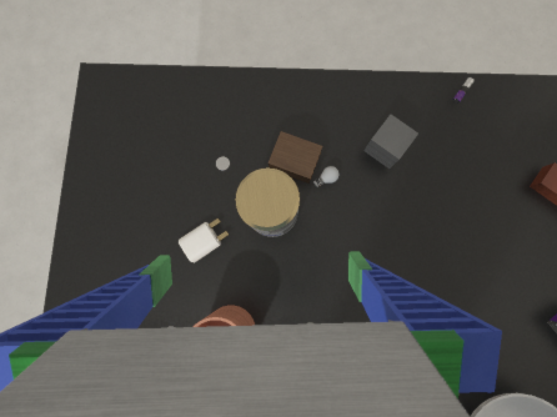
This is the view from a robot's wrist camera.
Along the camera's viewing axis, the block near (295, 156) is 458 mm out.
The battery near (463, 90) lies at roughly 484 mm from the camera.
The camera is separated from the bulb near (327, 176) by 461 mm.
The spot at (276, 317) has a depth from the camera of 455 mm.
The straight-line distance between the cube near (391, 141) and the plug near (201, 241) is 298 mm.
The range from the camera to the plug near (201, 241) is 455 mm.
By my estimate, the coin near (222, 164) is 491 mm from the camera.
Between the cube near (391, 141) and the can near (269, 201), the lens is nearest to the can.
